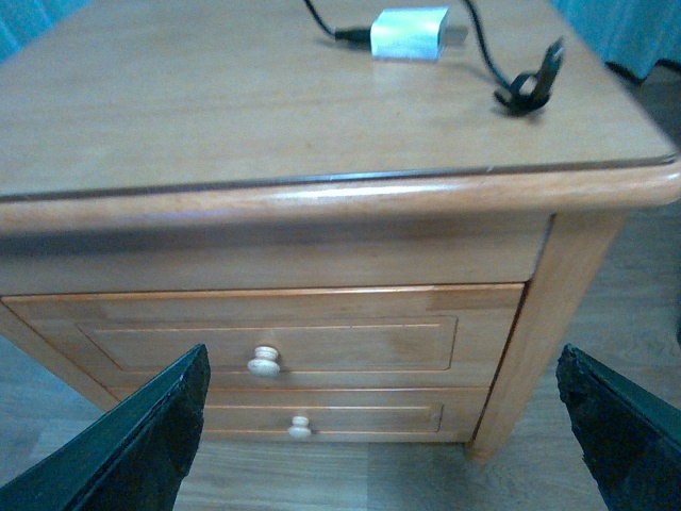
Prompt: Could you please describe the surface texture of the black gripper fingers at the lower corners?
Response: Ridged, with a grid-like texture

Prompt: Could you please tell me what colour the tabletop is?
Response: Light brown

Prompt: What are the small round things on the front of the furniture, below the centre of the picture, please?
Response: Drawer knobs

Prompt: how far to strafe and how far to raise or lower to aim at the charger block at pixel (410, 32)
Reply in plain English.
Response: The lateral and vertical move bringing the gripper in line with the charger block at pixel (410, 32) is 3.7cm right and 6.1cm up.

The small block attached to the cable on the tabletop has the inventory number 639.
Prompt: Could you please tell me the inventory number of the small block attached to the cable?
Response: Its inventory number is 639.

